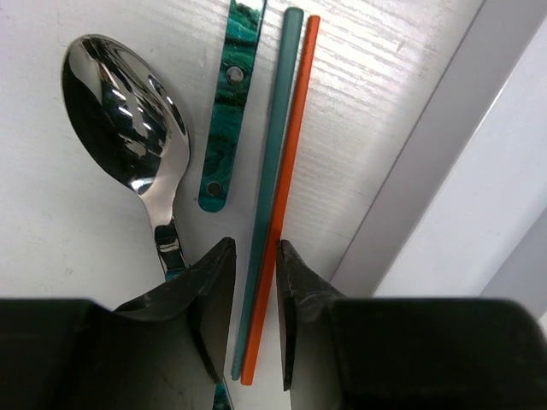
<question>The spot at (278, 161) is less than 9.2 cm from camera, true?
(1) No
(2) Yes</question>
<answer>(1) No</answer>
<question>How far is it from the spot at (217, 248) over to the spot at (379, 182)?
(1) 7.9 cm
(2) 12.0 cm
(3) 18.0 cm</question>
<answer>(1) 7.9 cm</answer>
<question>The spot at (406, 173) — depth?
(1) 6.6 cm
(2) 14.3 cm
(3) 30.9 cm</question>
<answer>(2) 14.3 cm</answer>
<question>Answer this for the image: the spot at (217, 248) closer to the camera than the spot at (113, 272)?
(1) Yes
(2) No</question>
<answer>(1) Yes</answer>
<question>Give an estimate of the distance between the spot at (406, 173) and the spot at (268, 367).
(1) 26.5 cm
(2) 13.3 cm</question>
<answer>(2) 13.3 cm</answer>
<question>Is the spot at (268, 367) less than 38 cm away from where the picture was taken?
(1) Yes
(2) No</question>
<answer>(1) Yes</answer>
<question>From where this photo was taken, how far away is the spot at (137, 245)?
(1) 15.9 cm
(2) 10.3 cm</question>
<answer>(1) 15.9 cm</answer>
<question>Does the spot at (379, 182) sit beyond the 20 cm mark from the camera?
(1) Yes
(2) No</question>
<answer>(2) No</answer>
